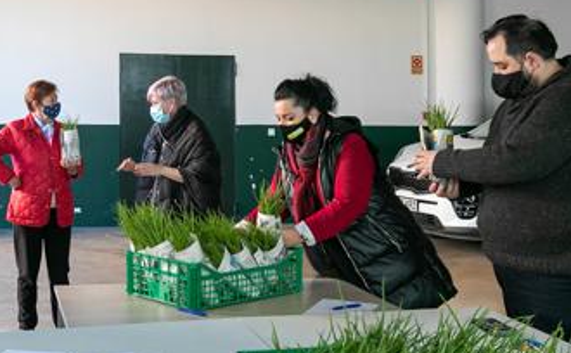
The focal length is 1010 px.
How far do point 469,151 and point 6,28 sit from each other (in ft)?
29.9

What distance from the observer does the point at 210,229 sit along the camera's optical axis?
368 centimetres

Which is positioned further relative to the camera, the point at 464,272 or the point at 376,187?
the point at 464,272

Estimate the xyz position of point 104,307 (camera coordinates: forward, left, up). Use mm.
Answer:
(3510, 626, -453)

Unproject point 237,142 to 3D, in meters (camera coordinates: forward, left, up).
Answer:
(12.28, 0.58, 0.41)

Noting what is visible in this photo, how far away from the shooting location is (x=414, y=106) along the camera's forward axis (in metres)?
12.9

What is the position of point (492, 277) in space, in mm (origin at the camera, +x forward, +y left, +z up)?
(8610, -1776, -869)

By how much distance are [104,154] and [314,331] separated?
9202mm

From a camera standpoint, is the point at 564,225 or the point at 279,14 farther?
the point at 279,14

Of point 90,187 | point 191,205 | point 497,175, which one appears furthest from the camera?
point 90,187

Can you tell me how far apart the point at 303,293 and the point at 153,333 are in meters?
1.06

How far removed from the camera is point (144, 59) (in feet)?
39.1

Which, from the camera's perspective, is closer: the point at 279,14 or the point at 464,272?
the point at 464,272

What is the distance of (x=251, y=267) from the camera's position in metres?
3.65

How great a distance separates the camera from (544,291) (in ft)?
10.9

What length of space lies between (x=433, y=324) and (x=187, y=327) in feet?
2.44

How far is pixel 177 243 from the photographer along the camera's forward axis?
142 inches

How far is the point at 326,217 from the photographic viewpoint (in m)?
3.86

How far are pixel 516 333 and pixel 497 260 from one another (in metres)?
1.37

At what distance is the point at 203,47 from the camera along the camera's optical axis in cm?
1211

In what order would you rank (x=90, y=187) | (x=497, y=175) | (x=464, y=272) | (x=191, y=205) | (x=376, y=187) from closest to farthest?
(x=497, y=175)
(x=376, y=187)
(x=191, y=205)
(x=464, y=272)
(x=90, y=187)

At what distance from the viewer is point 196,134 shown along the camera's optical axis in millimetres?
5447

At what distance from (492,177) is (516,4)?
10.5m
